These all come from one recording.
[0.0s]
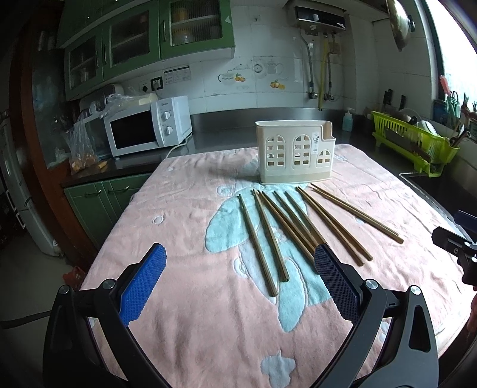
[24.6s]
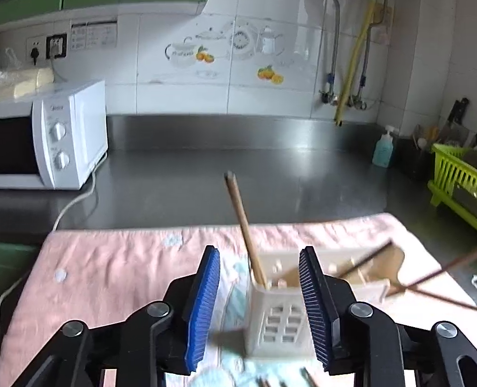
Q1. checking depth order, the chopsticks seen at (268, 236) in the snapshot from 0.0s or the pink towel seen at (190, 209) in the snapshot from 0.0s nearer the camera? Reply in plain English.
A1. Going with the chopsticks.

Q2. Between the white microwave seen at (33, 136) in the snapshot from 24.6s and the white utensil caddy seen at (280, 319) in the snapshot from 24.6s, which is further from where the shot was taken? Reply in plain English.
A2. The white microwave is the more distant one.

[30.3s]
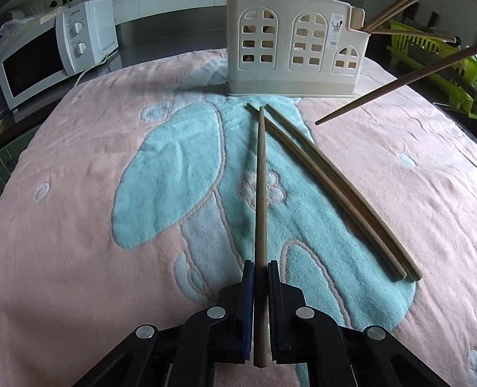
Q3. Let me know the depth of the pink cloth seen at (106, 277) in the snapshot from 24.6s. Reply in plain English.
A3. The pink cloth seen at (106, 277) in the snapshot from 24.6s sits about 43.0 centimeters away.

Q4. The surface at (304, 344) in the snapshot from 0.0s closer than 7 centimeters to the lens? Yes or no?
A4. No

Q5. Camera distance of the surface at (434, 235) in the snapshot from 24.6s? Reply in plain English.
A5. Depth: 61.4 centimeters.

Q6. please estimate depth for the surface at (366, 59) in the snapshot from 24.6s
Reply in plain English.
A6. Close to 97.3 centimeters.

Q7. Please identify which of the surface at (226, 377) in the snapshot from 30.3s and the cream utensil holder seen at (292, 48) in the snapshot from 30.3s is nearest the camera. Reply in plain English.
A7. The nearer one is the surface at (226, 377) in the snapshot from 30.3s.

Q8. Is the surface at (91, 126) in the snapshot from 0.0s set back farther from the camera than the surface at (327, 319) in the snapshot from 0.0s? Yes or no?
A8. Yes

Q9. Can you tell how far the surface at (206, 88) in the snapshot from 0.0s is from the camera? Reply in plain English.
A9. Approximately 102.3 centimeters.

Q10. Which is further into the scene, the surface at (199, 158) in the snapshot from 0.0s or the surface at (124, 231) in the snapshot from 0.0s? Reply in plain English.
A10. Probably the surface at (199, 158) in the snapshot from 0.0s.

